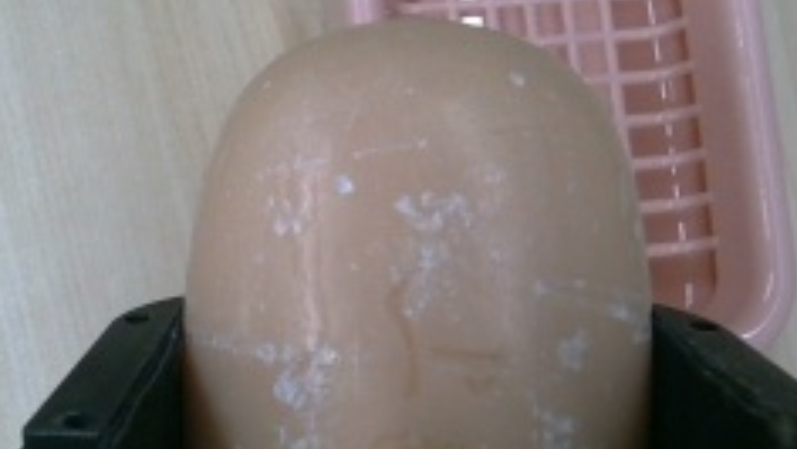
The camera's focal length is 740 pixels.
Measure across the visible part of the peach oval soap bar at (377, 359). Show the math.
Actual size ~ 5.1 cm
Opposite edges: (187, 359), (646, 359)
Size in pixels = 646 - 187 = 459 px
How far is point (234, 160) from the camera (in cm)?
7.9
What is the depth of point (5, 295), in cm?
16.7
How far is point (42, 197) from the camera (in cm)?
16.8
